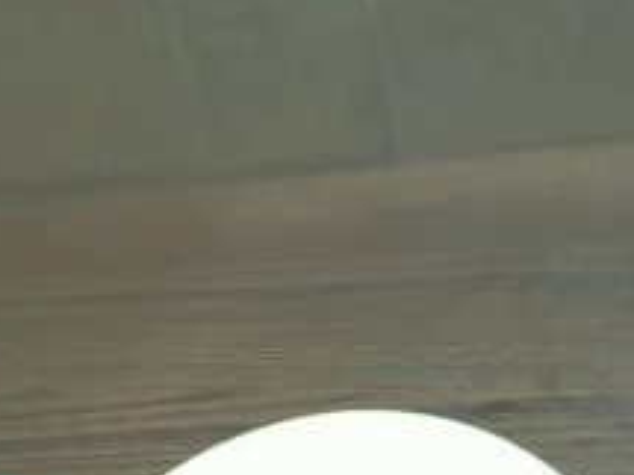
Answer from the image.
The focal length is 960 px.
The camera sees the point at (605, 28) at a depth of 590 mm.
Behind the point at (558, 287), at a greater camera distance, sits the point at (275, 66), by 175 mm.
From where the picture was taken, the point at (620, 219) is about 533 mm away.
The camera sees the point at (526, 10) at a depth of 597 mm.
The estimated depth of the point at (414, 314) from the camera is 491 mm.
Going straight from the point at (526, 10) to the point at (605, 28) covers 48 mm.
